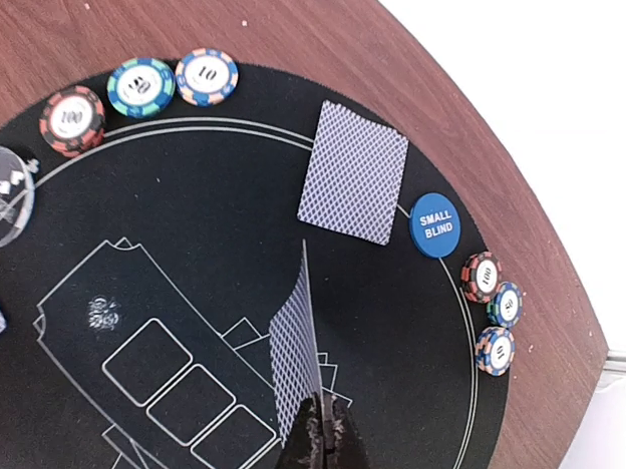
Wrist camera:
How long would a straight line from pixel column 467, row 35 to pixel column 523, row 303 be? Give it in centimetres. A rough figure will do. Approximately 26 centimetres
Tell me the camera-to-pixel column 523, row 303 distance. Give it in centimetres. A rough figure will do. Approximately 28 centimetres
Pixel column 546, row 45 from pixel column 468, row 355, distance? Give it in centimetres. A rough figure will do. Approximately 26 centimetres
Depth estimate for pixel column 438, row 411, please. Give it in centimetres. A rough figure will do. Approximately 23 centimetres
